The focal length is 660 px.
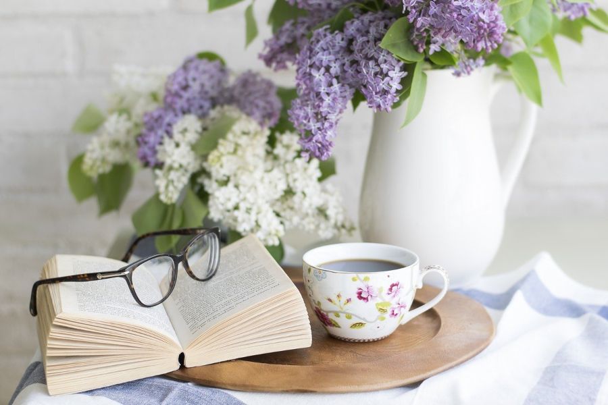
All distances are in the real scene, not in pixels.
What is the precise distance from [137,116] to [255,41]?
38cm

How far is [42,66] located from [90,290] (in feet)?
2.56

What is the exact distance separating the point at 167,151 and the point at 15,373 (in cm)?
77

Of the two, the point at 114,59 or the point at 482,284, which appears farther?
the point at 114,59

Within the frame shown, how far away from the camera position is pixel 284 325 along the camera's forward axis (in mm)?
555

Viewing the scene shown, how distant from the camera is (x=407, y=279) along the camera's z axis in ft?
1.92

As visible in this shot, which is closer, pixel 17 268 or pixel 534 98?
pixel 534 98

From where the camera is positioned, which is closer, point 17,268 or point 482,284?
point 482,284

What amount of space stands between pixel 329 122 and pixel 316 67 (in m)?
0.06

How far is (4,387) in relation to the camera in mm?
1321

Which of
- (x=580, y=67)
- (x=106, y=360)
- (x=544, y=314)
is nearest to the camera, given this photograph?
(x=106, y=360)

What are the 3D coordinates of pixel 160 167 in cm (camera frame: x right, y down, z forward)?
(-20, -5, 90)

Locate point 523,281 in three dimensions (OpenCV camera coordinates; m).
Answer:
(0.25, 0.09, 0.75)

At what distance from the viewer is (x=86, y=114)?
105 centimetres

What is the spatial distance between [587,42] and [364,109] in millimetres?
422

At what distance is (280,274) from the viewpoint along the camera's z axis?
60cm

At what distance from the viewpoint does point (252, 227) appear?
30.5 inches

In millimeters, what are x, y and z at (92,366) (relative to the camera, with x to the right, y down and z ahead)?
(-167, 130, 517)

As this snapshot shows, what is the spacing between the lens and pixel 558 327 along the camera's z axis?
63 cm

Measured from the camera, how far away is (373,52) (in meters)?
0.60

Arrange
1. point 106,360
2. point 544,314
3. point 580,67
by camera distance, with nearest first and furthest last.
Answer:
1. point 106,360
2. point 544,314
3. point 580,67

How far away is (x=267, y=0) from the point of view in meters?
1.18

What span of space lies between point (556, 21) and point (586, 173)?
586 mm
